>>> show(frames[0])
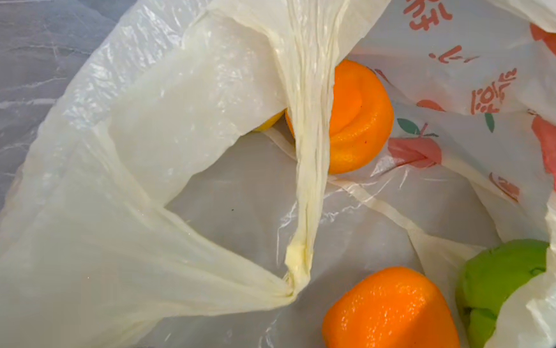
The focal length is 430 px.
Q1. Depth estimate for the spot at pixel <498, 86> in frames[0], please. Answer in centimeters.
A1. ~20.6 cm.

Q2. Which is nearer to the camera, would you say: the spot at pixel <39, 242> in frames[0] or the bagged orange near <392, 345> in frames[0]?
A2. The spot at pixel <39, 242> in frames[0].

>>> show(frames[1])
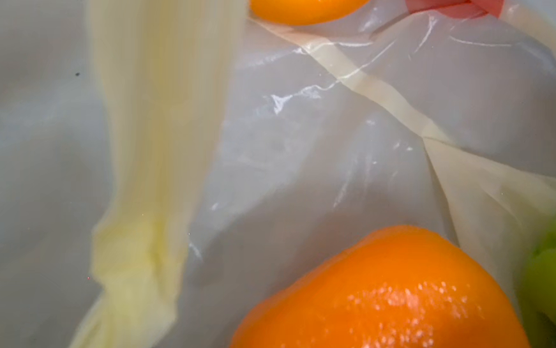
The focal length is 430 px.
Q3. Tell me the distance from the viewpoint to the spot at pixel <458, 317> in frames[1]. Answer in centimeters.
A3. ~9.1 cm.

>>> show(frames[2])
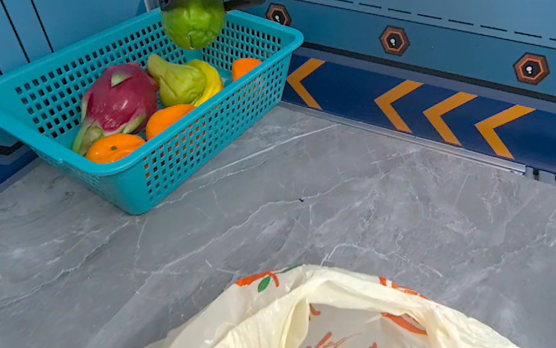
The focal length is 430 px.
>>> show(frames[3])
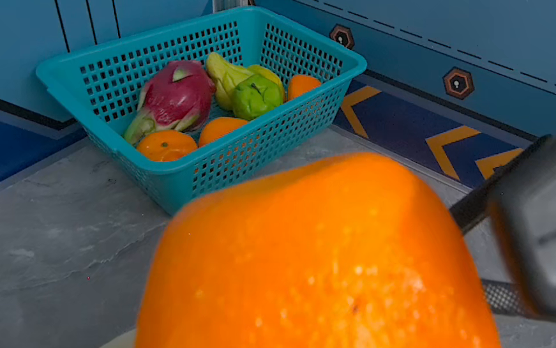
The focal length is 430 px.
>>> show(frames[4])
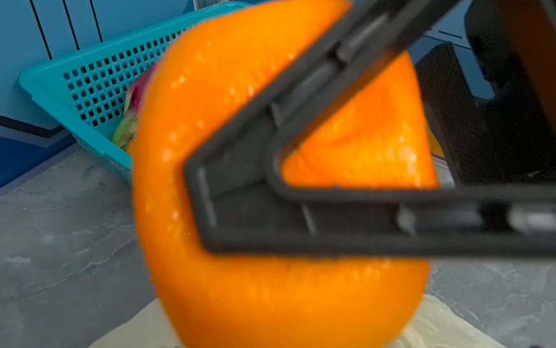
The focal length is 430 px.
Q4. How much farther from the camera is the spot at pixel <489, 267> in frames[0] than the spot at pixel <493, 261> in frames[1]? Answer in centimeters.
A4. 8.8 cm.

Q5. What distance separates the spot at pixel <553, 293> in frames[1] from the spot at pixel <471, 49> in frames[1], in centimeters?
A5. ~8.7 cm.

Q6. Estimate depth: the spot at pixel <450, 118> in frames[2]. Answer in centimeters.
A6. ~63.9 cm.

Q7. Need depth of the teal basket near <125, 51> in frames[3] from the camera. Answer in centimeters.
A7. ~61.7 cm.

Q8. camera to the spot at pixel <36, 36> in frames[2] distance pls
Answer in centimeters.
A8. ~62.8 cm.

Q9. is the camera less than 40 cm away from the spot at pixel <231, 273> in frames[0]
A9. Yes.

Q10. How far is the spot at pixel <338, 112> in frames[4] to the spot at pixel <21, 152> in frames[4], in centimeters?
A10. ~63.9 cm.

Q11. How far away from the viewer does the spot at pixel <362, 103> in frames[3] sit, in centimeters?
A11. ~69.9 cm.

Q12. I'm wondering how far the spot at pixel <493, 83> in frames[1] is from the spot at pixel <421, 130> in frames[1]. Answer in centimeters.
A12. ~3.3 cm.

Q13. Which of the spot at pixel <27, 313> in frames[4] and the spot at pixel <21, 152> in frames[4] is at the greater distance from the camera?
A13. The spot at pixel <21, 152> in frames[4].

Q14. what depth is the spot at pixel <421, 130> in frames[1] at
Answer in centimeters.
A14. ~14.5 cm.

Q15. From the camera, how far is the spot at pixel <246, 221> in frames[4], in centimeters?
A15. ~7.0 cm.

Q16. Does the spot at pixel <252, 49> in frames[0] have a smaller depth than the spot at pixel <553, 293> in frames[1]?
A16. No.

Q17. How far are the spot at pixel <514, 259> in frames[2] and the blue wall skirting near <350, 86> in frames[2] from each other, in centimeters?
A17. ~36.3 cm.

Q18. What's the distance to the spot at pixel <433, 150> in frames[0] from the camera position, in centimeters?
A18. ~29.7 cm.

